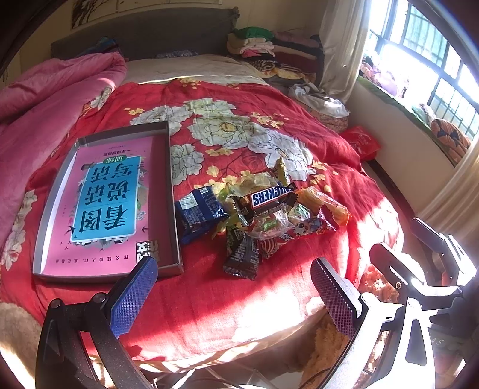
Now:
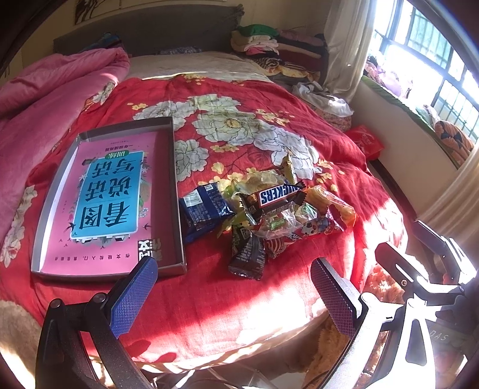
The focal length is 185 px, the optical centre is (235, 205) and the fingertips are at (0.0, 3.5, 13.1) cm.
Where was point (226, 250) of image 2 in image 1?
[221, 250]
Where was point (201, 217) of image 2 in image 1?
[196, 220]
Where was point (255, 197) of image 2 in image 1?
[247, 199]
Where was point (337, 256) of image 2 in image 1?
[331, 255]
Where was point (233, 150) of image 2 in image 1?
[228, 154]
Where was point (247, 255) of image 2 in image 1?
[240, 255]
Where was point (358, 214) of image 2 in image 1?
[351, 214]
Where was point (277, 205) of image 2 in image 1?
[269, 206]
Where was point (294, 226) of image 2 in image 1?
[286, 227]
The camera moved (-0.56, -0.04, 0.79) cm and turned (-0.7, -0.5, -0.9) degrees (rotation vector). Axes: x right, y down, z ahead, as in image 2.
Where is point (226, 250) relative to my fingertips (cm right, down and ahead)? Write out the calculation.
Match in image 1: (221, 250)
Lens distortion: small
Without the rotation = (221, 250) rotated by (0.7, 0.5, 0.9) degrees = (222, 247)
Shift in x = 222 − 226 = -4 px, too small to triangulate
Estimated depth ≈ 21.9 cm
Right of the camera ≈ -1.1 cm
Down from the camera ≈ 5.5 cm
From the fingertips = (right, down, depth) − fingertips = (-1.1, 5.5, 21.9) − (0.0, 3.5, 13.1) = (-1.1, 2.0, 8.8) cm
Between the fingers? no
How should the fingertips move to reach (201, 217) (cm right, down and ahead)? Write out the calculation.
Match in image 1: (196, 220)
Lens distortion: small
Without the rotation = (196, 220) rotated by (0.7, 0.5, 0.9) degrees = (198, 217)
Shift in x = 198 − 201 = -3 px, too small to triangulate
Estimated depth ≈ 21.6 cm
Right of the camera = (x − centre x) × depth / focal length = (201 − 235) × 21.6 / 185 = -4.0 cm
Down from the camera = (y − centre y) × depth / focal length = (217 − 205) × 21.6 / 185 = 1.4 cm
From the fingertips = (right, down, depth) − fingertips = (-4.0, 1.4, 21.6) − (0.0, 3.5, 13.1) = (-4.0, -2.1, 8.5) cm
Between the fingers? no
